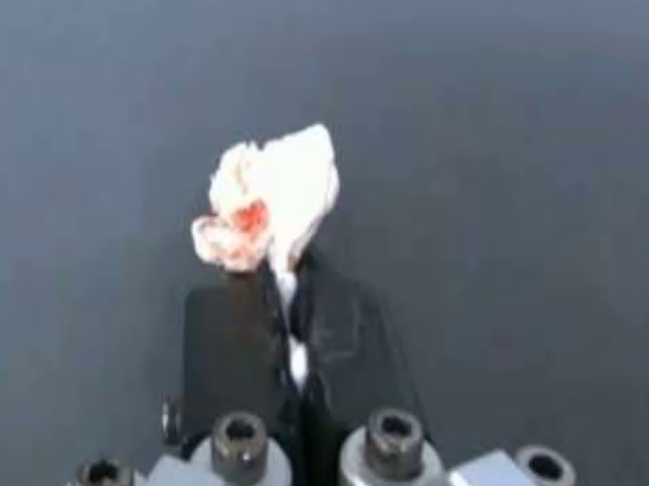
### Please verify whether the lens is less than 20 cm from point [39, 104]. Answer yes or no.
yes

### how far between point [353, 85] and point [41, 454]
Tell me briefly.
Taking depth into account, point [353, 85] and point [41, 454] are 8.6 cm apart.

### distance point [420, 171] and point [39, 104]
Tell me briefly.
The Euclidean distance from point [420, 171] to point [39, 104] measures 7.6 cm.

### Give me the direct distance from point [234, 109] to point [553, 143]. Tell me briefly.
The direct distance between point [234, 109] and point [553, 143] works out to 6.9 cm.

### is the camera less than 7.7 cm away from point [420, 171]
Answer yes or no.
no

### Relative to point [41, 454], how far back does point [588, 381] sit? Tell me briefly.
The front-to-back separation from point [41, 454] back to point [588, 381] is 3.2 cm.

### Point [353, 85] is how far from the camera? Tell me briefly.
Measured from the camera, point [353, 85] is 14.9 cm away.

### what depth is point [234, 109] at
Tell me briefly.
From where the picture was taken, point [234, 109] is about 13.8 cm away.

